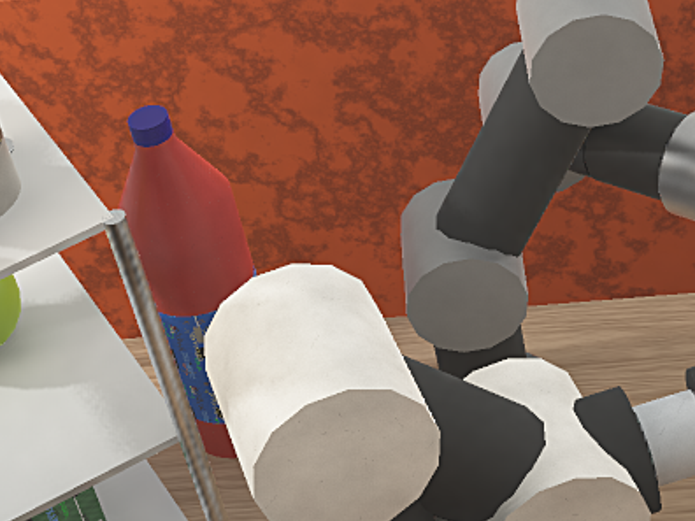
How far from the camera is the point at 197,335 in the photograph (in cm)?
148.4

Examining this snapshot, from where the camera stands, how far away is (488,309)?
1398mm

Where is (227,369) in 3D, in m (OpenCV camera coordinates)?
(-0.068, 0.062, 1.101)

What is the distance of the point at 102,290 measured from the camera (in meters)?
2.042

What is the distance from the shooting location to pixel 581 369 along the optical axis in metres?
1.570

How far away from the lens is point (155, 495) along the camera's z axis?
154.4 cm

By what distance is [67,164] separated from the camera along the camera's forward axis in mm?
1254

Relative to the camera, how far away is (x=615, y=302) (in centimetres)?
162.4

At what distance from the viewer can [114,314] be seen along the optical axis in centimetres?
206.3

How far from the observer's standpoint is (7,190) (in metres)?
1.223
